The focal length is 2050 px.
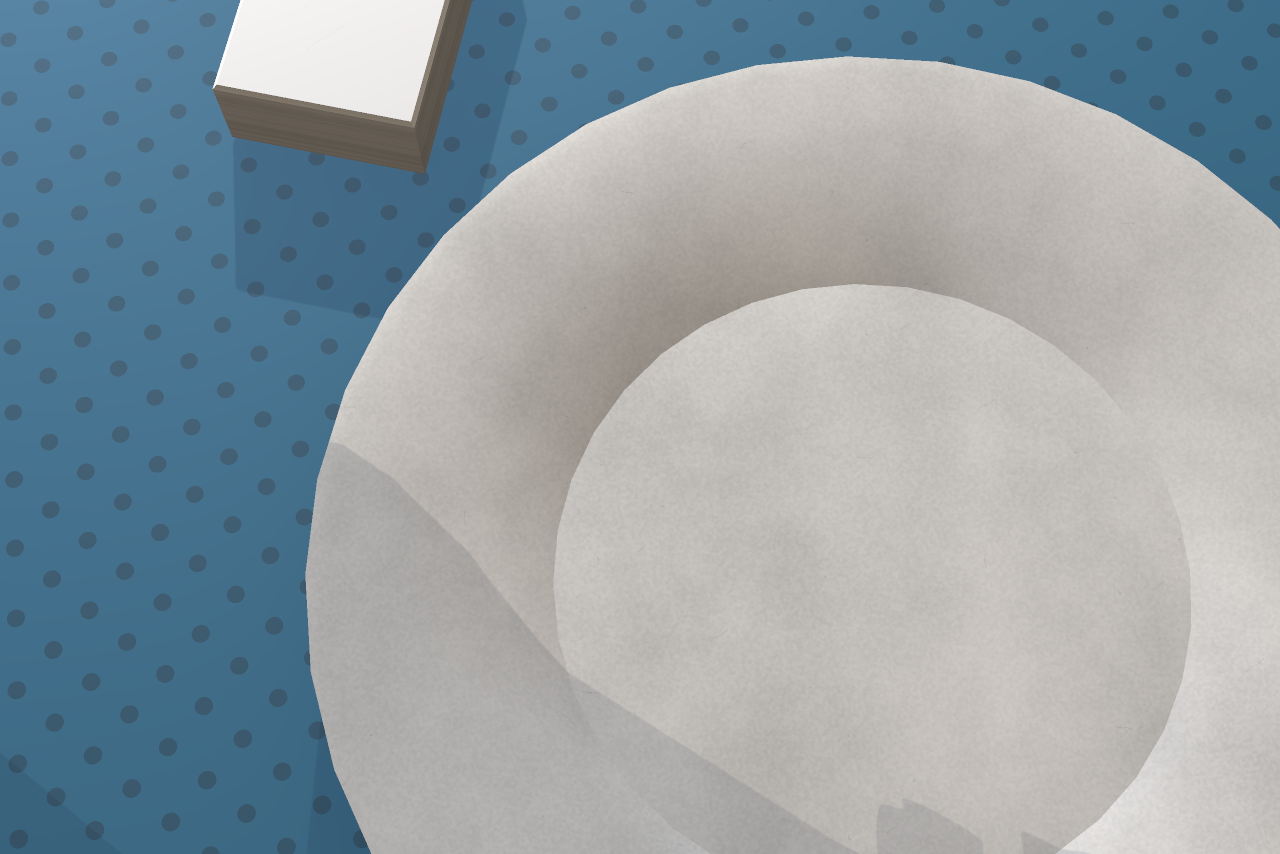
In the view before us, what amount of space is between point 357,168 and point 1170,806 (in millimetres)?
203

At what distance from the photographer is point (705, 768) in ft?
1.237

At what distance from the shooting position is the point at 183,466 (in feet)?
1.314

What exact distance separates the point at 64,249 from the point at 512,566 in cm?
11.6

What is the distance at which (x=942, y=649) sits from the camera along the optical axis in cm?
38.4

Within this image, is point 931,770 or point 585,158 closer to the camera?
point 931,770

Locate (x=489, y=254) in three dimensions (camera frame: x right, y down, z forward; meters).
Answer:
(-0.029, -0.034, 0.400)

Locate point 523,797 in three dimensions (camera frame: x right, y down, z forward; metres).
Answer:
(-0.021, 0.067, 0.369)

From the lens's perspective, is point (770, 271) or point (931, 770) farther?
point (770, 271)

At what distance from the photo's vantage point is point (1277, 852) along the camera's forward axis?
1.194 ft

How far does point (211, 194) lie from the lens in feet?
1.377

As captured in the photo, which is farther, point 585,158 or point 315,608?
point 585,158

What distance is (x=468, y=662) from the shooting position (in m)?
0.377

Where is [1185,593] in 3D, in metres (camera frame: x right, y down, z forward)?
(0.103, 0.032, 0.388)

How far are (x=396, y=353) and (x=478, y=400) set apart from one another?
0.71 inches

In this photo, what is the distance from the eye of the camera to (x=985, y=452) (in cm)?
39.7

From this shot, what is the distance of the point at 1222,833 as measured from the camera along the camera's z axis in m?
0.367

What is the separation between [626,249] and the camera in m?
0.404

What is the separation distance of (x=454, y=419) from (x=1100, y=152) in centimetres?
13.9

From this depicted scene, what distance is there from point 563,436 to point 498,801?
0.072m

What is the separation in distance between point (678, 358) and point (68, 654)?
5.12 inches
